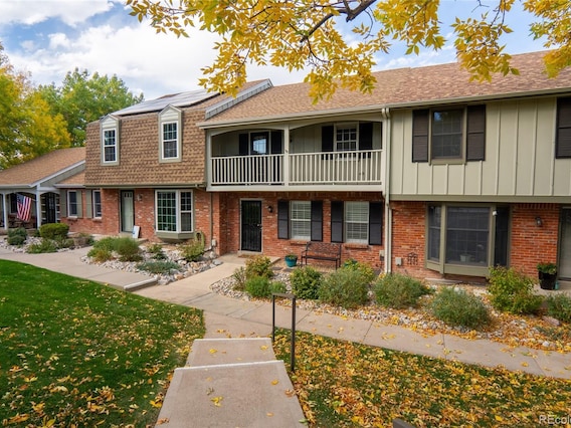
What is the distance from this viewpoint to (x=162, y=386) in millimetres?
3815

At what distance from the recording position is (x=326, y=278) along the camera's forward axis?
7587 millimetres

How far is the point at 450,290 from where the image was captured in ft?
21.3

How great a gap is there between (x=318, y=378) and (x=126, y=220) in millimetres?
13414

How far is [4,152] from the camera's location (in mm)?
22835

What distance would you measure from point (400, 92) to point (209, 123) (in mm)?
6431

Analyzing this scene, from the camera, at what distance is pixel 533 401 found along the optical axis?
3759 mm

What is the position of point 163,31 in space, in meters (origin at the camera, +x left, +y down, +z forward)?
(1.71, -2.56, 4.58)

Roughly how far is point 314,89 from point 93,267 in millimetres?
8577

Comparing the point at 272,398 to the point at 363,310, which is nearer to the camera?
the point at 272,398

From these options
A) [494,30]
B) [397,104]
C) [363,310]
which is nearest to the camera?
[494,30]

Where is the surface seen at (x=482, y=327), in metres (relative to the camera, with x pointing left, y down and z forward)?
(-3.57, 2.06, 6.00)

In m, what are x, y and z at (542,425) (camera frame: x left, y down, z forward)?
(-2.58, 2.12, 3.32)

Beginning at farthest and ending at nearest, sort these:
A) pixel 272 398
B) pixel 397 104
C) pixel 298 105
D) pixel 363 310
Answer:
pixel 298 105
pixel 397 104
pixel 363 310
pixel 272 398

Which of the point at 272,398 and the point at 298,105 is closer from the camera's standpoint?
the point at 272,398

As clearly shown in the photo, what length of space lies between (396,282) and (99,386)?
222 inches

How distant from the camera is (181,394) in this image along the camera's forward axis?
3.60 m

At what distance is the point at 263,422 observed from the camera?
3.19 m

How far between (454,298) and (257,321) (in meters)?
3.73

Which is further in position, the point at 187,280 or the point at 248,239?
the point at 248,239

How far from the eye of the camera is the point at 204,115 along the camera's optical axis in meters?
12.3

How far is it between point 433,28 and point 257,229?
9.02 metres

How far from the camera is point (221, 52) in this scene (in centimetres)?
538
